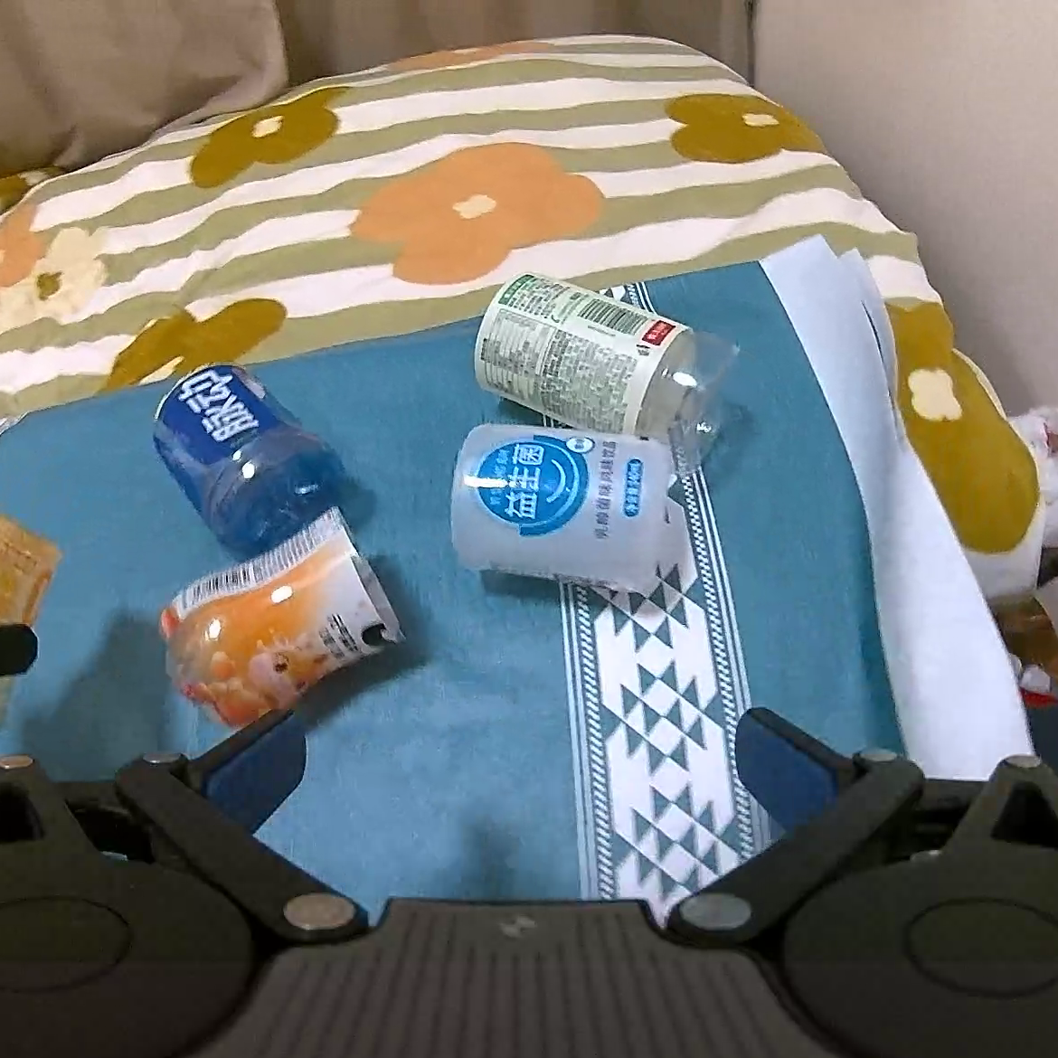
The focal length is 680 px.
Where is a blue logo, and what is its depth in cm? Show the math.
Location: (532, 483)
Edge pixels: (476, 482), (587, 489)
Size in the image = sqrt((587 - 476)^2 + (489 - 482)^2) = 111 px
Actual size ≈ 3.9 cm
Depth = focal length * actual size / size in the image = 680 * 3.9 / 111 = 23.9 cm
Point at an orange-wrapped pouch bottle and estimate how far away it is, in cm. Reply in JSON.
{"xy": [250, 634], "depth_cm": 22.5}
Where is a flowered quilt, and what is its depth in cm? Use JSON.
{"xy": [361, 205], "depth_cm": 74.0}
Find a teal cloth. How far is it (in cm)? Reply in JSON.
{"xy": [441, 773], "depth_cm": 25.1}
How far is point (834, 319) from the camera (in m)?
0.31
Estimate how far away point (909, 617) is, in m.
0.21
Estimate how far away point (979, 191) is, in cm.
58.3
